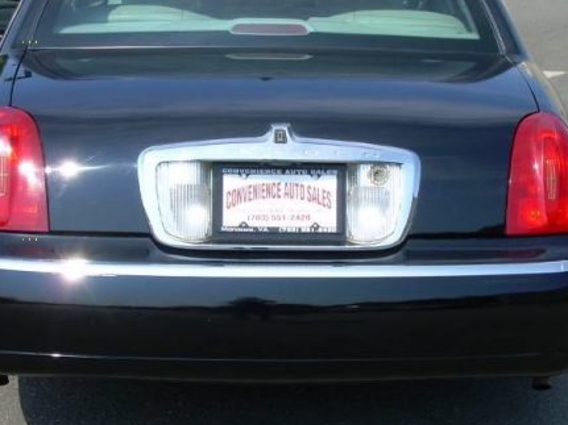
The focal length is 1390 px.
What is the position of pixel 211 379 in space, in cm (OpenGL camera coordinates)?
(-19, -45, -372)

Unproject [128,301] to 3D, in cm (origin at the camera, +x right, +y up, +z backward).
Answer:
(-40, -23, -361)

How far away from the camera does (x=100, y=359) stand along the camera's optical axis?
370 centimetres

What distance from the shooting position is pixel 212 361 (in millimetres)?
3673

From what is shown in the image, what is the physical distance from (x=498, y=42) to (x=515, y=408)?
1.20 metres

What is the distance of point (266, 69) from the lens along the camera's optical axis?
404 cm

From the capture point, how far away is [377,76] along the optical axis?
4.02m

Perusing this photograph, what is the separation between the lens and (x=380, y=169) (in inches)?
146

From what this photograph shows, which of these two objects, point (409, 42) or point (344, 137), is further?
point (409, 42)

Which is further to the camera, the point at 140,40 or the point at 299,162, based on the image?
the point at 140,40

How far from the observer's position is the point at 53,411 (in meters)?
4.46

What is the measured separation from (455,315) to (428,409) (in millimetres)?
941

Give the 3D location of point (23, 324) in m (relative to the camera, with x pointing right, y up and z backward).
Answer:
(-0.69, -0.29, -3.67)

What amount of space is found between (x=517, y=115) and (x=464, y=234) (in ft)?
1.32

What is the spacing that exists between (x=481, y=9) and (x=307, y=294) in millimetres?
1538

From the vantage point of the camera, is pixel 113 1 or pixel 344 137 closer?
pixel 344 137

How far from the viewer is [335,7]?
186 inches

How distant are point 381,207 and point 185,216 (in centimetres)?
52

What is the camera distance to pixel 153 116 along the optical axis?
374cm

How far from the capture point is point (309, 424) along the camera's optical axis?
4384mm

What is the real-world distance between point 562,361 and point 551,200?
44cm
